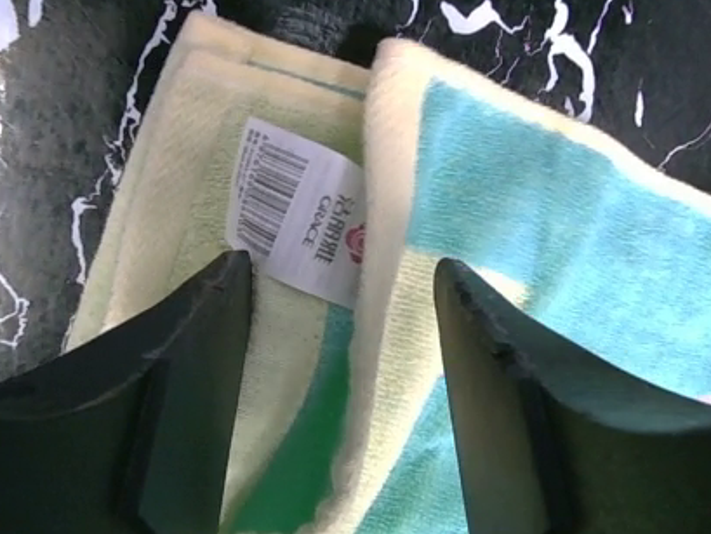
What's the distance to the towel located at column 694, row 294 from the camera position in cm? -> 20.0 cm
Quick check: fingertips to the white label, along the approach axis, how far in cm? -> 1.7 cm
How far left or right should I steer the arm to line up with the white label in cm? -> 1.0 cm left
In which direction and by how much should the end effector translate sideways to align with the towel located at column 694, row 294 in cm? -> 10.3 cm right
